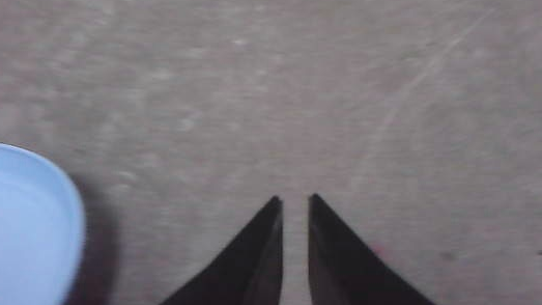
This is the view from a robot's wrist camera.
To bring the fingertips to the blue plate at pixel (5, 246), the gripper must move 15 centimeters to the left, 9 centimeters down and 10 centimeters forward.
